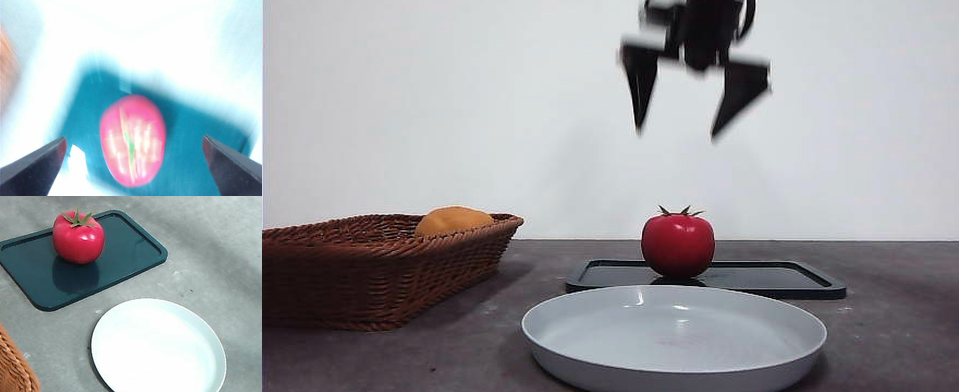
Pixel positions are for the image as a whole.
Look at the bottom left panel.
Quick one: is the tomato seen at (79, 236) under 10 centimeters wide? yes
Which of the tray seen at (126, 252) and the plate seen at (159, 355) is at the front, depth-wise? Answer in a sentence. In the depth comparison of the tray seen at (126, 252) and the plate seen at (159, 355), the closer one is the plate.
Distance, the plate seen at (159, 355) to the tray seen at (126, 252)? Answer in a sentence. Measured in 3D, the distance from the plate seen at (159, 355) to the tray seen at (126, 252) is 22.4 centimeters.
